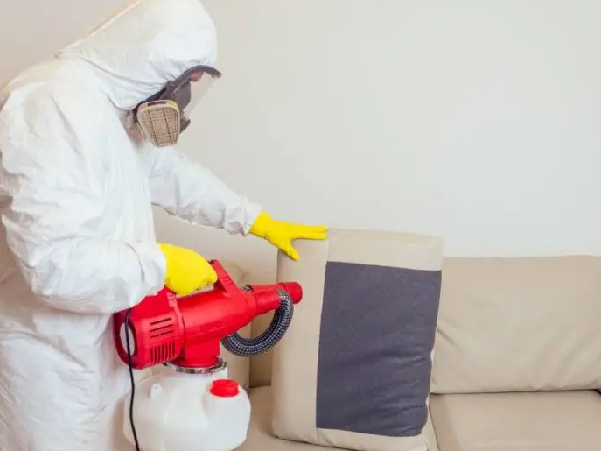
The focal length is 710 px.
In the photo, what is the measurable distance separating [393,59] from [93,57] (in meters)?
1.12

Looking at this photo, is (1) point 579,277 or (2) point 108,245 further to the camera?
(1) point 579,277

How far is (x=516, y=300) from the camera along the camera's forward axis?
205 centimetres

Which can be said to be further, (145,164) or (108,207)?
(145,164)

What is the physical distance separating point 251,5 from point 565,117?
1028mm

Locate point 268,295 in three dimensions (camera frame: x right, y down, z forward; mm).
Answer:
(-63, 136, 1377)

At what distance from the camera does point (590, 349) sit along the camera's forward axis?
6.76 ft

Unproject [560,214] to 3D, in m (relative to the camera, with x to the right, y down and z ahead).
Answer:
(0.83, -0.03, 2.24)

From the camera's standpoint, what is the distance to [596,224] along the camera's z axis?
7.36 ft

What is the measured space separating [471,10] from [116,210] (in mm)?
1347

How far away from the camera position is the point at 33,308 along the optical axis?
1243 mm

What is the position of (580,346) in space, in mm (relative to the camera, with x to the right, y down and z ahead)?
(827, 357, 2060)

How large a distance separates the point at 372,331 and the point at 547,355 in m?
0.61

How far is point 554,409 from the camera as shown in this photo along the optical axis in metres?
1.99

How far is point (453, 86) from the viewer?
2166 millimetres

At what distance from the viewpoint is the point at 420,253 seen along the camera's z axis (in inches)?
69.6

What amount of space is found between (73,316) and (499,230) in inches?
57.5

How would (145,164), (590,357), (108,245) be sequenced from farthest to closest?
(590,357), (145,164), (108,245)

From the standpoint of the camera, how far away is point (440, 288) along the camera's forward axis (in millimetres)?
1873

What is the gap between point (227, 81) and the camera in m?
2.18

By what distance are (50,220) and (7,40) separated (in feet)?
4.13

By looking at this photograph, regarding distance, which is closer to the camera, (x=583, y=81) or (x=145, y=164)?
(x=145, y=164)

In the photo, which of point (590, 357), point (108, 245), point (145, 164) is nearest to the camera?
point (108, 245)
